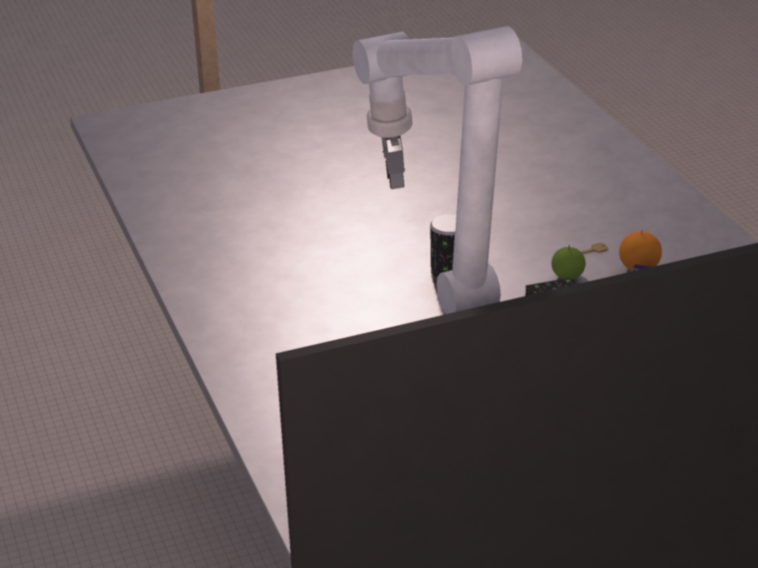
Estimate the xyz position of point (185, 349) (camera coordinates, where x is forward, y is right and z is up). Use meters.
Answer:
(2.882, -0.344, -0.117)

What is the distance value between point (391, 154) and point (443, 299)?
0.29 metres

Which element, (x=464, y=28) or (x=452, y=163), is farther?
(x=464, y=28)

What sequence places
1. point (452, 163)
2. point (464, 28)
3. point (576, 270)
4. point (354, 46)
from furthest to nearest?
point (464, 28) → point (452, 163) → point (576, 270) → point (354, 46)

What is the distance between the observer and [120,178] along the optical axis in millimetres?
3445

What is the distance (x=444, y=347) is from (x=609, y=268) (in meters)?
0.92

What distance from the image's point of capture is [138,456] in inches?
158.39

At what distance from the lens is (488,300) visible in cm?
270.3

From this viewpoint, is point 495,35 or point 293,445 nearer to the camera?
point 293,445

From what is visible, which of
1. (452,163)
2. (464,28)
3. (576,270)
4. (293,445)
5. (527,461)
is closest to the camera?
(293,445)

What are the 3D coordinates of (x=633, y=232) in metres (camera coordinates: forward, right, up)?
(3.050, 0.480, 0.097)

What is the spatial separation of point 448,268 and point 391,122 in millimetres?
347

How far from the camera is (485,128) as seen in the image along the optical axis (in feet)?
8.17

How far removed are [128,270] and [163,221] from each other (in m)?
1.55

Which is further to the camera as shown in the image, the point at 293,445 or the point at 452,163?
the point at 452,163

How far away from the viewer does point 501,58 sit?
7.911 ft

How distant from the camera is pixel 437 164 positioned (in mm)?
3459

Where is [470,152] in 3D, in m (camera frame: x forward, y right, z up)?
(2.521, 0.142, 0.205)

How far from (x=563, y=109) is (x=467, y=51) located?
130.5cm

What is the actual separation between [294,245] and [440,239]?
0.33 metres

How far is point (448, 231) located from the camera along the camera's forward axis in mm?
2990

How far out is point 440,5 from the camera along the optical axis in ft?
21.31

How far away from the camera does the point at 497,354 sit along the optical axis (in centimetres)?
227.0
